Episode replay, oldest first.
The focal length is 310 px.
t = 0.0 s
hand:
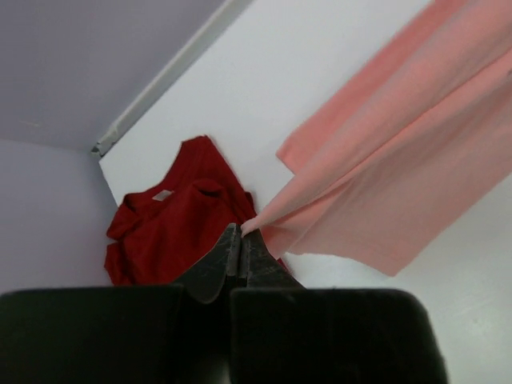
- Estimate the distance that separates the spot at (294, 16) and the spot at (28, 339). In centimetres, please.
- approx. 44.0 cm
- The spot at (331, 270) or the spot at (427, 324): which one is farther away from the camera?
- the spot at (331, 270)
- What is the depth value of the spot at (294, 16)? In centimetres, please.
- approx. 39.2 cm
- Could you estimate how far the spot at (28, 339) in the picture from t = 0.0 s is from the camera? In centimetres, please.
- approx. 3.1 cm
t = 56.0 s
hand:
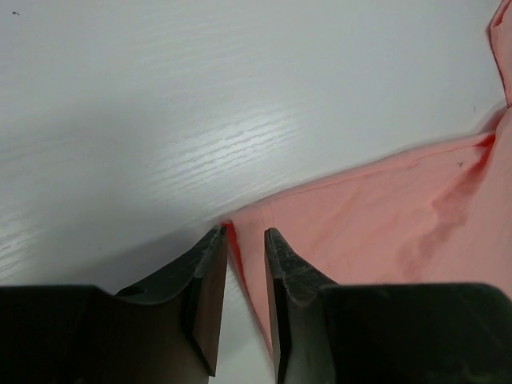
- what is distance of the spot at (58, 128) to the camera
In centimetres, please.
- approx. 12.9 cm
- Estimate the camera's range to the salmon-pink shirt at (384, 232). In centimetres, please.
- approx. 23.7 cm
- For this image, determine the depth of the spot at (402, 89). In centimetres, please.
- approx. 25.3 cm
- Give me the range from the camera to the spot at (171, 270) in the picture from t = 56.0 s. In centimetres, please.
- approx. 9.1 cm
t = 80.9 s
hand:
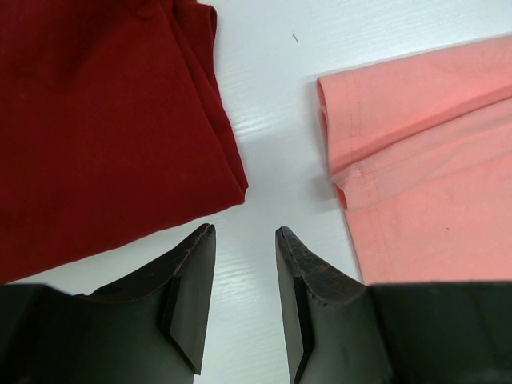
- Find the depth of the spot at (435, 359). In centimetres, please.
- approx. 2.9 cm
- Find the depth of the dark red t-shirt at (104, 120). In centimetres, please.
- approx. 20.0 cm
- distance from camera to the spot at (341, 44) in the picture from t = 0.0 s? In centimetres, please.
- approx. 36.4 cm
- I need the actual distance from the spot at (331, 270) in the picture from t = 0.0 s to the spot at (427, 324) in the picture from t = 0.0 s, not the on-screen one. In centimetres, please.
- approx. 34.5 cm
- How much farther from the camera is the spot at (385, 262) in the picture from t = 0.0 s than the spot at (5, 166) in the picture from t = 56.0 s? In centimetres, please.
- 20.0 cm
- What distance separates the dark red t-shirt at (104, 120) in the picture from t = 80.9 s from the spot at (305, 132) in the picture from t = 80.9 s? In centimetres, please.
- approx. 13.7 cm
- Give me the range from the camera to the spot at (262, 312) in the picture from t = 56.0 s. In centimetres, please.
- approx. 17.9 cm
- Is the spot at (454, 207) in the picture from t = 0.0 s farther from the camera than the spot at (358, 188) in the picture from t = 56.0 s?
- yes
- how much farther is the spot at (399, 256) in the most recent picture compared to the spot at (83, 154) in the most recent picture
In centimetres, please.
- approx. 4.1 cm
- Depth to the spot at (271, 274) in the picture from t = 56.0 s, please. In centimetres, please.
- approx. 9.5 cm
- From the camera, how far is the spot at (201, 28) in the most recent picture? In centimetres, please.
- approx. 20.7 cm
